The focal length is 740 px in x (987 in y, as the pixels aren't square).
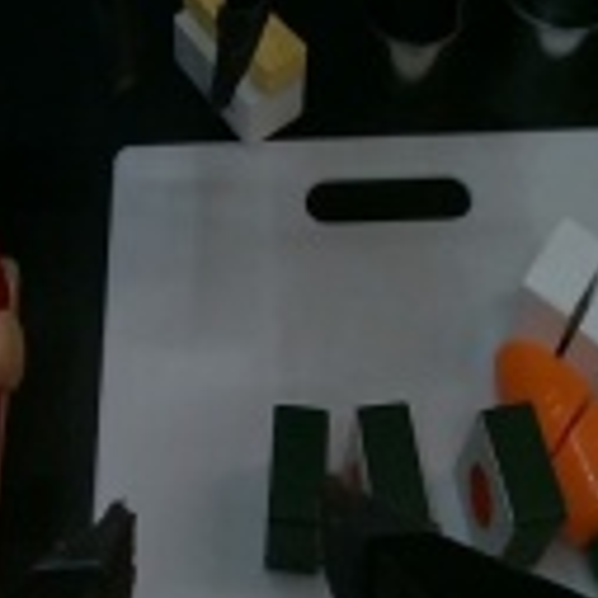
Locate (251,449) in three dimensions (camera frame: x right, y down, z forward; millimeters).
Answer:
(-19, 45, 292)

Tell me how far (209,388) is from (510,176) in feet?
0.53

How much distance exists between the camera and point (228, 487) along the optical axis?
11.18 inches

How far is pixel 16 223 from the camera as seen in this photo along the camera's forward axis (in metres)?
0.34

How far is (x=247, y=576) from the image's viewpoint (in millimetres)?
269

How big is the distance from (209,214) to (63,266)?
0.226 ft

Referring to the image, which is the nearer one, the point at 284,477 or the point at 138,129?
the point at 284,477

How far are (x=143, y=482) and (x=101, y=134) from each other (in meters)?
0.15

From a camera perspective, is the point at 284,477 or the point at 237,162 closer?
the point at 284,477

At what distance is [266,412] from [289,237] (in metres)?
0.07

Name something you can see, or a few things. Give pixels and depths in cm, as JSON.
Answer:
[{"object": "white cutting board", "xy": [223, 369], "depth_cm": 30.6}]

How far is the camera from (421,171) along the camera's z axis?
361mm

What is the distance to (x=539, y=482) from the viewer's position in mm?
262

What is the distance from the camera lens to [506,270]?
0.34 m

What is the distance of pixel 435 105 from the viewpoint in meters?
0.39

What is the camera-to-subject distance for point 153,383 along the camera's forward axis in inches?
11.86

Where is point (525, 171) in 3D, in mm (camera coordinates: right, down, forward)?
(104, -43, 364)
